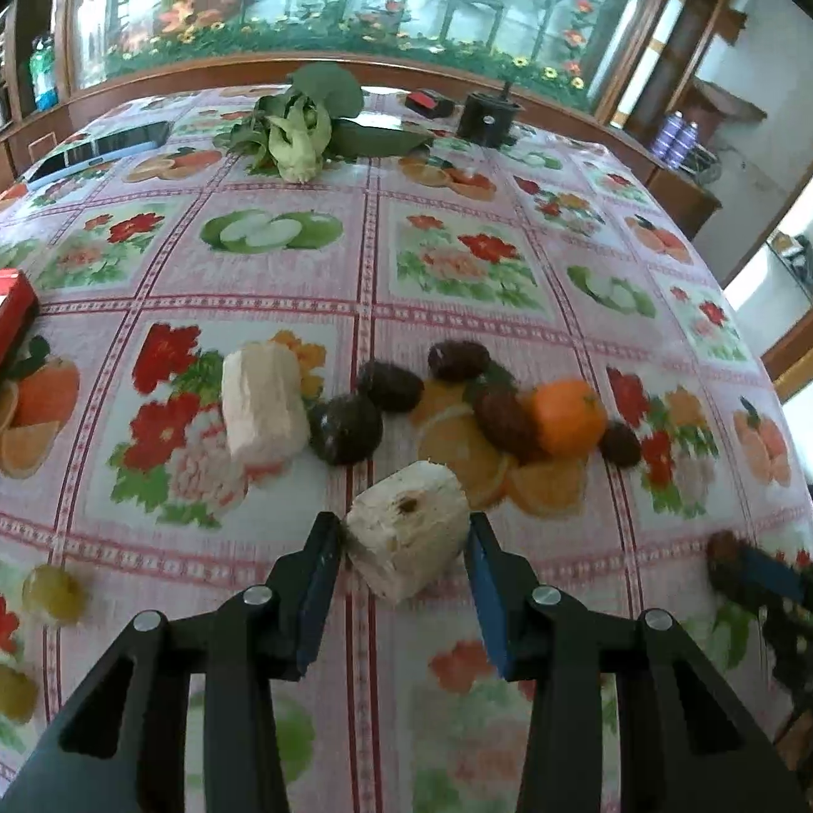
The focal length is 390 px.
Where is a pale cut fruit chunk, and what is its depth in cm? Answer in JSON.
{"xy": [407, 536], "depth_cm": 10.2}
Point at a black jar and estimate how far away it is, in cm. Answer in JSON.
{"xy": [488, 116], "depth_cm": 31.1}
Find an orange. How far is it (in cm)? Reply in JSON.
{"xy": [570, 416], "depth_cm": 14.2}
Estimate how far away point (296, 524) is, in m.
0.126
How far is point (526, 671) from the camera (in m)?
0.065
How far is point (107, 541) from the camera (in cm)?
10.5
